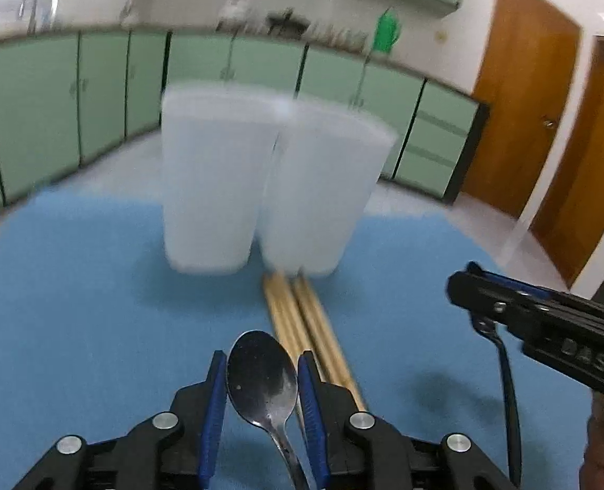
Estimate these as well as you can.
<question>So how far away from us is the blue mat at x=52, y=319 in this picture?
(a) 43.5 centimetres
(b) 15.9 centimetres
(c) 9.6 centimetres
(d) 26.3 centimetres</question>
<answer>b</answer>
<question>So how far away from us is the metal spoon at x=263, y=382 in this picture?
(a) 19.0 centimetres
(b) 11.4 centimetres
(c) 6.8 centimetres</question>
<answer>b</answer>
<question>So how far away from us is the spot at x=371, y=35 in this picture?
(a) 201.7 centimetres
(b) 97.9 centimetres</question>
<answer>a</answer>
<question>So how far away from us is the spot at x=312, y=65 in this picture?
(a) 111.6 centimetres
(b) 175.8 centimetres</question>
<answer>b</answer>
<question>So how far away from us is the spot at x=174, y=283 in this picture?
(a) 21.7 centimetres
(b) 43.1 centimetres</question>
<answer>a</answer>
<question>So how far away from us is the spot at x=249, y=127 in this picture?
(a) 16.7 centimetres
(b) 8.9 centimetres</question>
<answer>a</answer>
